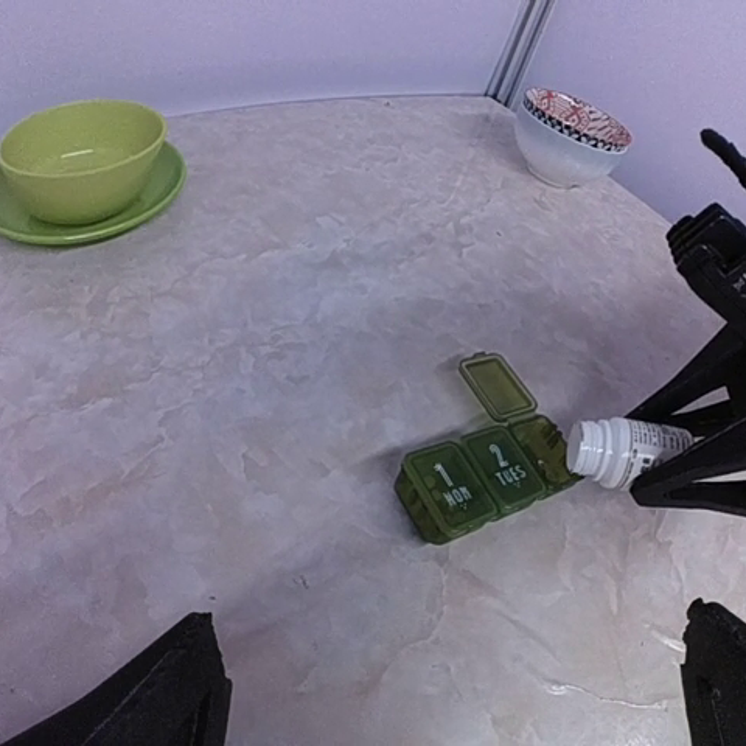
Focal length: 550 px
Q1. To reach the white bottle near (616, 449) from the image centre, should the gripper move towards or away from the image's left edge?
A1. Away from.

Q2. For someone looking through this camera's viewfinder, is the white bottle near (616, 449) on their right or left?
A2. Right.

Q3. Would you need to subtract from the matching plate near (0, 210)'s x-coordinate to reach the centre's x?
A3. No.

